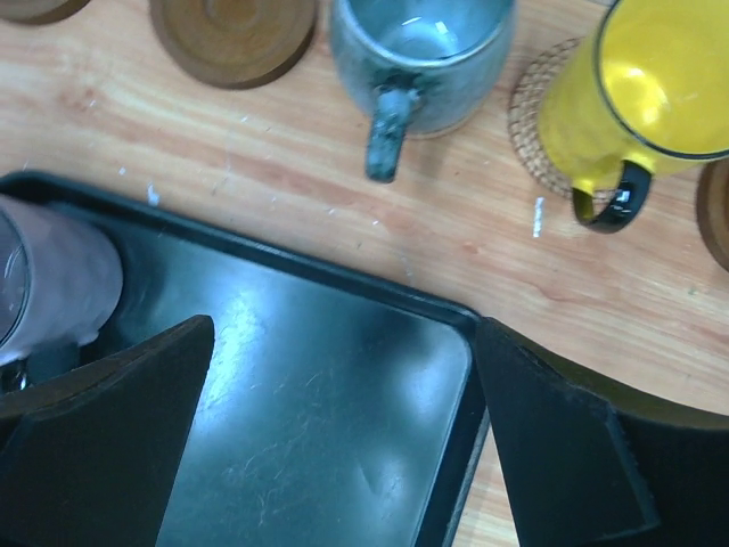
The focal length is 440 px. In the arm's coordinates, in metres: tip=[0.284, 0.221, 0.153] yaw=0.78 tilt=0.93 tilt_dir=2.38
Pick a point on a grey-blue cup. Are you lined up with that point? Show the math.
Grey-blue cup: at (418, 63)
Going straight down, the gripper lands at: (358, 313)
Gap right in the image ≈ 0.030 m
Gap up in the image ≈ 0.113 m
Image right, in the arm's axes = (cos(yaw), sin(yaw)) = (cos(0.78), sin(0.78)) = (0.711, 0.703)
Image up, in the arm's axes = (-sin(yaw), cos(yaw)) = (-0.703, 0.711)
Move = gap right * image right + gap up * image up = 0.030 * (0.711, 0.703) + 0.113 * (-0.703, 0.711) = (-0.058, 0.101) m
Target = tip + move = (0.284, 0.221) + (-0.058, 0.101) = (0.226, 0.322) m
Distance to move = sqrt((-0.058)^2 + 0.101^2) = 0.116 m
Lined up (within 0.02 m)? 0.116 >= 0.02, so no
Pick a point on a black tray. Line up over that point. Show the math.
Black tray: at (340, 427)
Going straight down, the gripper lands at: (358, 313)
Gap right in the image ≈ -0.012 m
Gap up in the image ≈ -0.074 m
Image right, in the arm's axes = (cos(yaw), sin(yaw)) = (cos(0.78), sin(0.78)) = (0.711, 0.703)
Image up, in the arm's axes = (-sin(yaw), cos(yaw)) = (-0.703, 0.711)
Move = gap right * image right + gap up * image up = -0.012 * (0.711, 0.703) + (-0.074) * (-0.703, 0.711) = (0.043, -0.061) m
Target = tip + move = (0.284, 0.221) + (0.043, -0.061) = (0.327, 0.160) m
Distance to move = sqrt(0.043^2 + (-0.061)^2) = 0.075 m
Lined up before moving (within 0.02 m)? 0.075 >= 0.02, so no
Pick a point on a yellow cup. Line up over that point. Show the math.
Yellow cup: at (633, 111)
Going straight down, the gripper lands at: (358, 313)
Gap right in the image ≈ 0.170 m
Gap up in the image ≈ 0.126 m
Image right, in the arm's axes = (cos(yaw), sin(yaw)) = (cos(0.78), sin(0.78)) = (0.711, 0.703)
Image up, in the arm's axes = (-sin(yaw), cos(yaw)) = (-0.703, 0.711)
Move = gap right * image right + gap up * image up = 0.170 * (0.711, 0.703) + 0.126 * (-0.703, 0.711) = (0.032, 0.209) m
Target = tip + move = (0.284, 0.221) + (0.032, 0.209) = (0.316, 0.430) m
Distance to move = sqrt(0.032^2 + 0.209^2) = 0.211 m
Lined up before moving (within 0.02 m)? 0.211 >= 0.02, so no
